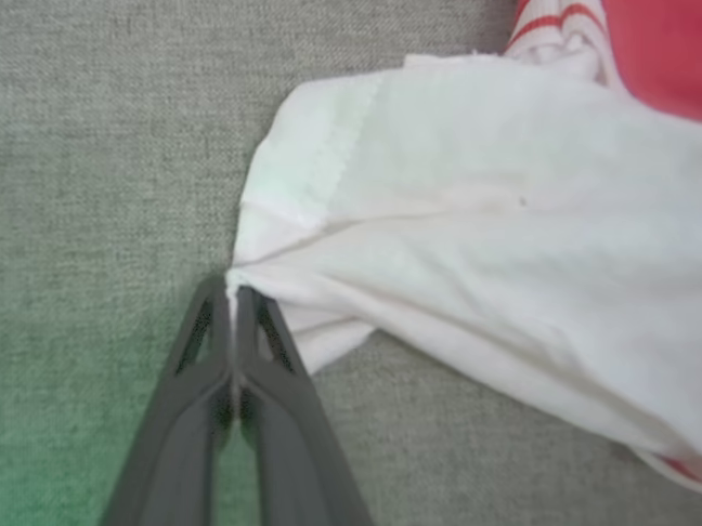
Point x=393, y=60 sits 11.6 cm from the camera.
Of point x=595, y=435 and point x=26, y=208, the one nearer the lens is point x=26, y=208.
The range from the camera to point x=189, y=95 is 10.2 cm.
From the viewpoint of this photo, point x=459, y=498 is 10.6 cm away.
The range from the camera to point x=289, y=217 is 10.2 cm.
The depth of point x=209, y=141 is 10.2 cm.
